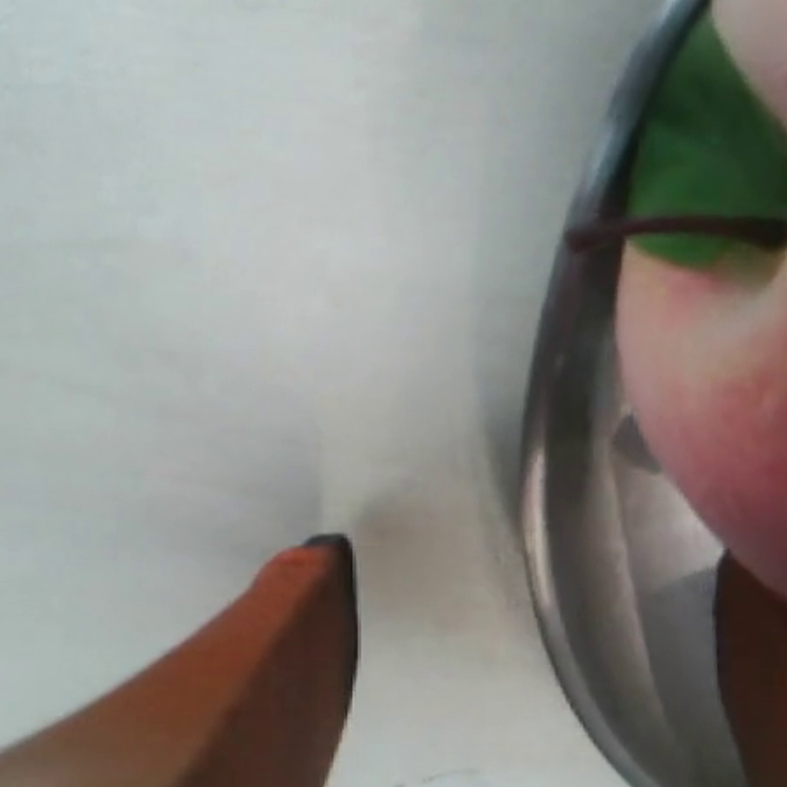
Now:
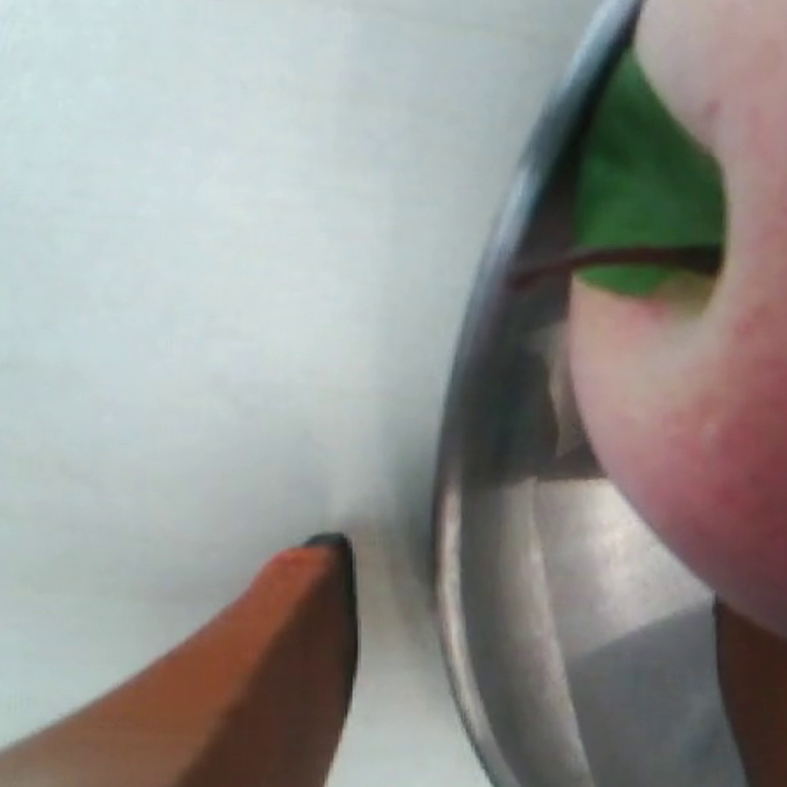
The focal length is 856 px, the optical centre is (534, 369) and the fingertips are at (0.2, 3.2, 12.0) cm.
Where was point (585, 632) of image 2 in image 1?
[653, 564]
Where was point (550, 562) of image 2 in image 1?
[624, 505]
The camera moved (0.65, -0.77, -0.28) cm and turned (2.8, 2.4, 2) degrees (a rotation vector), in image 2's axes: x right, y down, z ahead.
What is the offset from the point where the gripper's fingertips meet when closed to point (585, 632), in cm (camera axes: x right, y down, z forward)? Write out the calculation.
In image 1: (653, 564)
Lens distortion: small
With the camera's turn undone = (653, 564) rotated by (-2.8, -2.4, -2) degrees = (625, 604)
Shift in x = 625 − 585 = 40 px
Pixels from centre = 625 − 534 = 91 px
Depth = (focal length × move right − pixels from centre × move ahead) / shift = (856 × 0.65 − 91 × (-0.28)) / 40 = (556.4 − (-25.48)) / 40 = 581.88 / 40 = 14.5 cm
Right of the camera = (x − centre x) × depth / focal length = (585 − 534) × 14.5 / 856 = 0.9 cm
Down from the camera = (y − centre y) × depth / focal length = (632 − 369) × 14.5 / 856 = 4.5 cm
Offset = (right, down, depth) − fingertips = (0.9, 4.5, 14.5) − (0.2, 3.2, 12.0) = (0.7, 1.3, 2.5) cm
Would closing now pinch that exact spot? no
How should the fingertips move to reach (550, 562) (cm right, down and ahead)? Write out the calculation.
In image 1: (624, 505)
Lens distortion: small
With the camera's turn undone = (624, 505) rotated by (-2.8, -2.4, -2) degrees = (594, 545)
Shift in x = 594 − 550 = 44 px
Pixels from centre = 594 − 534 = 60 px
Depth = (focal length × move right − pixels from centre × move ahead) / shift = (856 × 0.65 − 60 × (-0.28)) / 44 = (556.4 − (-16.8)) / 44 = 573.2 / 44 = 13.0 cm
Right of the camera = (x − centre x) × depth / focal length = (550 − 534) × 13.0 / 856 = 0.2 cm
Down from the camera = (y − centre y) × depth / focal length = (562 − 369) × 13.0 / 856 = 2.9 cm
Offset = (right, down, depth) − fingertips = (0.2, 2.9, 13.0) − (0.2, 3.2, 12.0) = (0.0, -0.3, 1.0) cm
Would closing now pinch that exact spot? maybe
